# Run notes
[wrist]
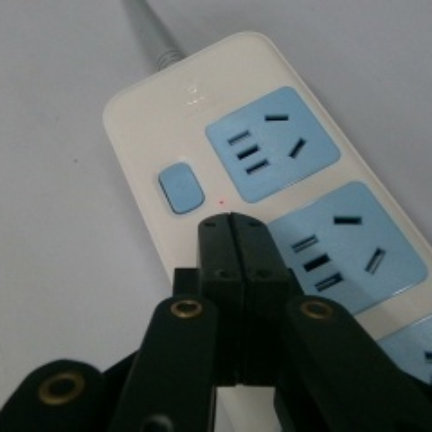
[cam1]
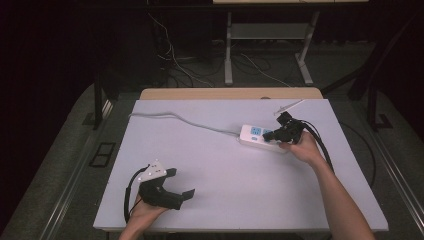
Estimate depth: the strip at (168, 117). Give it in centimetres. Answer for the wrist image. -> 14.0 cm.
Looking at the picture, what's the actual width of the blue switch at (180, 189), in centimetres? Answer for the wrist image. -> Probably around 1.1 cm.
